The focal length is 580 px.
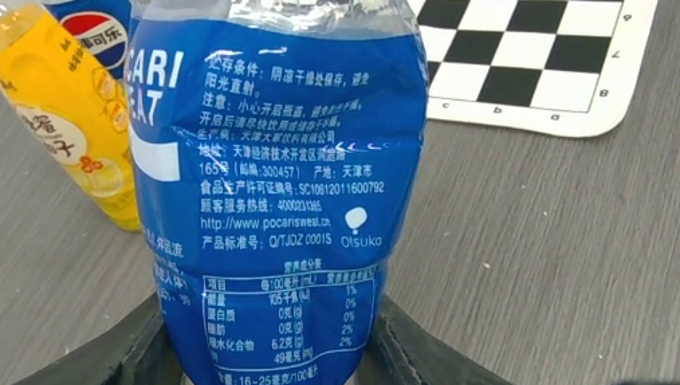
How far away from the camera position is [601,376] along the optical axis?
1.002 ft

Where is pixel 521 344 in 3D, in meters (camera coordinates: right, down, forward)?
(0.098, 0.083, 0.325)

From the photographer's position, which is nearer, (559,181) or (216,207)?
(216,207)

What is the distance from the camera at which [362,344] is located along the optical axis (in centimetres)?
11.3

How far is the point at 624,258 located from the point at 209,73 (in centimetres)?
31.3

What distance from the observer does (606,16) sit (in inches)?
17.76

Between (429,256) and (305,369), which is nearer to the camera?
(305,369)

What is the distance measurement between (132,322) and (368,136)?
0.189 ft

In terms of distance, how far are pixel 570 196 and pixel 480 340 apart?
109mm

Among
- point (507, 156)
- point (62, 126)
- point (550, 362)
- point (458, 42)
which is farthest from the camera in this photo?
point (458, 42)

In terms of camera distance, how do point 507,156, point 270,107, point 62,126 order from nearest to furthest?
point 270,107, point 62,126, point 507,156

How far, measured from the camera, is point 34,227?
481mm

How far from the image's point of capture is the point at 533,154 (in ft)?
1.30

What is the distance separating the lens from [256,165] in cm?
9.5

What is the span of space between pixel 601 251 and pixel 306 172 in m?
0.29

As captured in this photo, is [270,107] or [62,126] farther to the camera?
[62,126]

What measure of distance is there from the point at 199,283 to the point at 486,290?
278 mm

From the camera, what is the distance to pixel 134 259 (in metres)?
0.43

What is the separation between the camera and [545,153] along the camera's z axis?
1.295ft

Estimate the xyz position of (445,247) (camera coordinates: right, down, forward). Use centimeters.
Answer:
(6.5, 3.5, 37.1)

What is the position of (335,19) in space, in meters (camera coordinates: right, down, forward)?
(-0.001, -0.028, 0.096)

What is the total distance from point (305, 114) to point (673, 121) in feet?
1.18

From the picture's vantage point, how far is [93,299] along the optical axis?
1.370 ft
